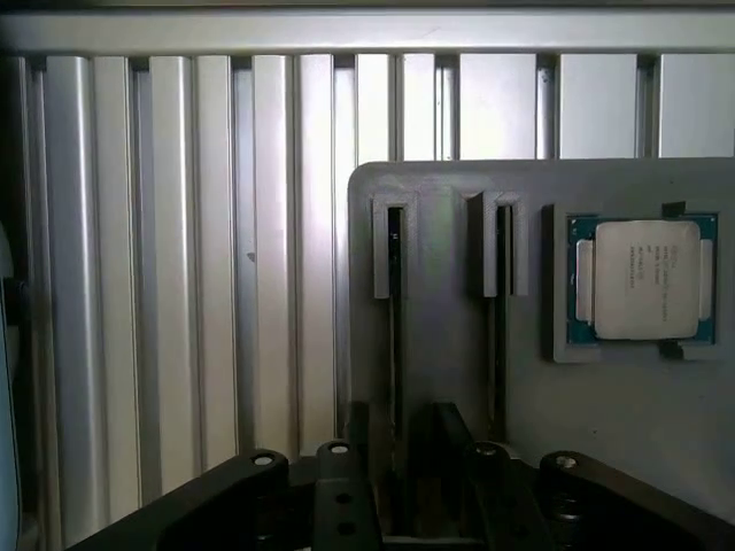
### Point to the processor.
(x=644, y=279)

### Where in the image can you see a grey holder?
(x=642, y=436)

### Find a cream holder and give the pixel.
no cream holder in this image

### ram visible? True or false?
true

